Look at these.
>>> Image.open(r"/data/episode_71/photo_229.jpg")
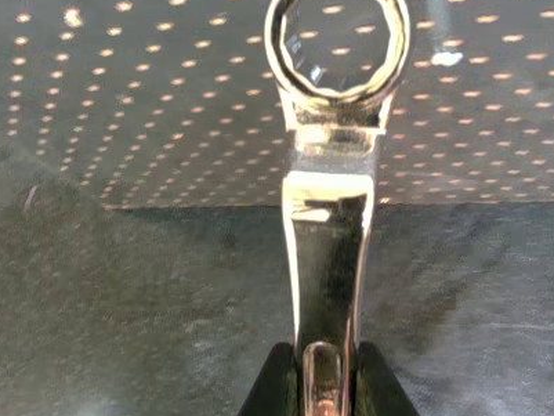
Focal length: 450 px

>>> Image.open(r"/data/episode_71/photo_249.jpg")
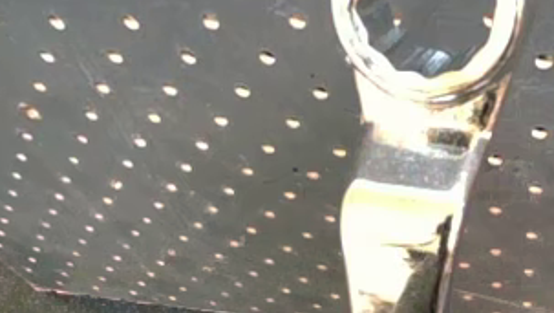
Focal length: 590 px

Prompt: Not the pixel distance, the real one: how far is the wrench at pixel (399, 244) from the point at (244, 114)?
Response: Around 5 in

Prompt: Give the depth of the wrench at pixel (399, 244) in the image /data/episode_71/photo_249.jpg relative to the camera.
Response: Around 3 in

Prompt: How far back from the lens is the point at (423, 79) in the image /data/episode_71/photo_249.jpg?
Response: Around 3 in

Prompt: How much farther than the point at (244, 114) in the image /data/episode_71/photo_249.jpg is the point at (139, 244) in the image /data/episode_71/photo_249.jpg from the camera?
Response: Around 4 in

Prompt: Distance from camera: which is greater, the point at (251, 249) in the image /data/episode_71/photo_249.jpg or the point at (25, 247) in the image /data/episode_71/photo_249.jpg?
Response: The point at (25, 247) in the image /data/episode_71/photo_249.jpg

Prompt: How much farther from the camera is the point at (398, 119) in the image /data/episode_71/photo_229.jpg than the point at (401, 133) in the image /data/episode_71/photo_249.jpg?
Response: 7 in

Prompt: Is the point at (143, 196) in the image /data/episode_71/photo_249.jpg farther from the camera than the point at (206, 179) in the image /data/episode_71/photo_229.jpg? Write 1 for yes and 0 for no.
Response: 0

